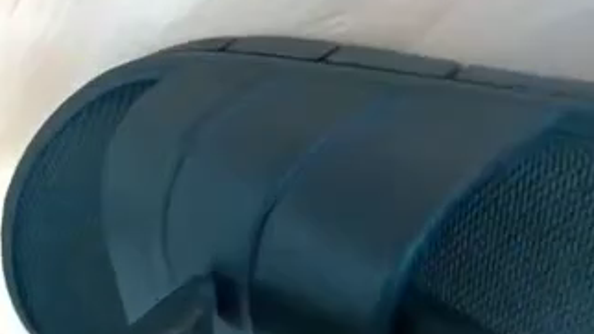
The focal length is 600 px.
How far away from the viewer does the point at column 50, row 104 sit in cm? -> 18.8
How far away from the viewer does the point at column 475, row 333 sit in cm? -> 8.0
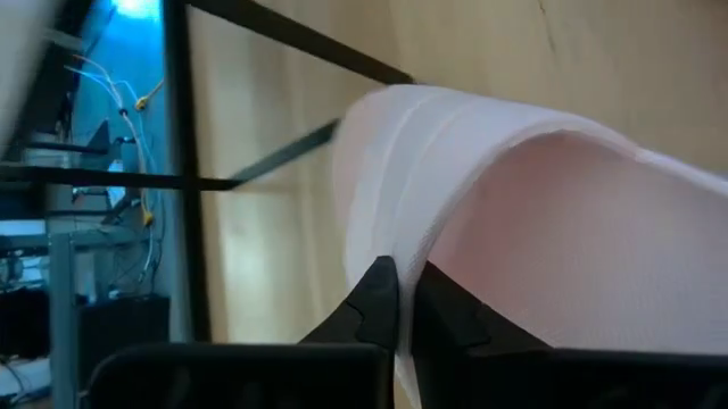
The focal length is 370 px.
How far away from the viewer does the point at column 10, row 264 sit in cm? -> 241.4
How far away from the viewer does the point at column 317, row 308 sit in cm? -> 24.4
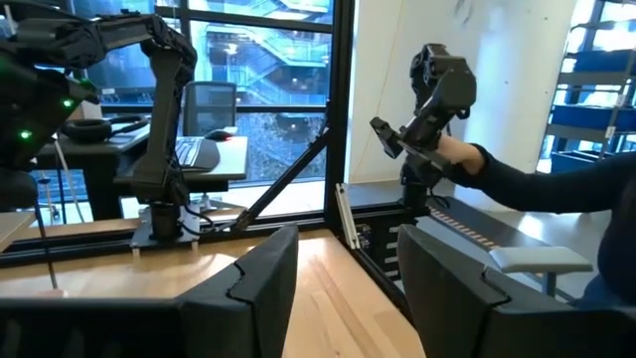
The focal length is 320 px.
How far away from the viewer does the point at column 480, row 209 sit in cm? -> 328.7
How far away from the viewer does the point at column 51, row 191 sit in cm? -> 85.7
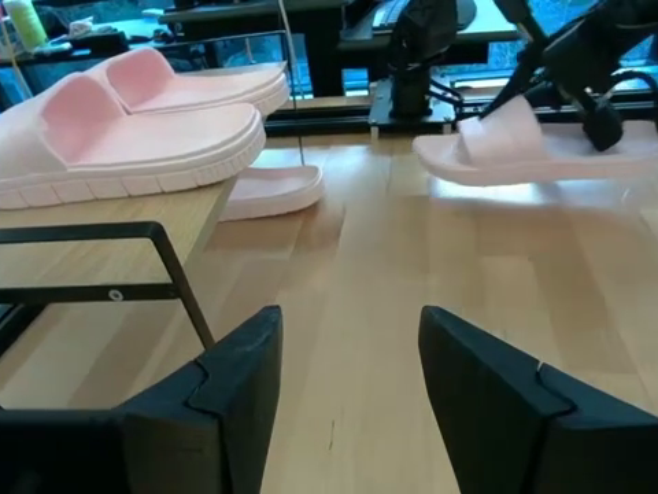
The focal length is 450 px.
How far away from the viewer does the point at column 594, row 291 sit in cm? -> 38.7
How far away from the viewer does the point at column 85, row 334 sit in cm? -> 40.3
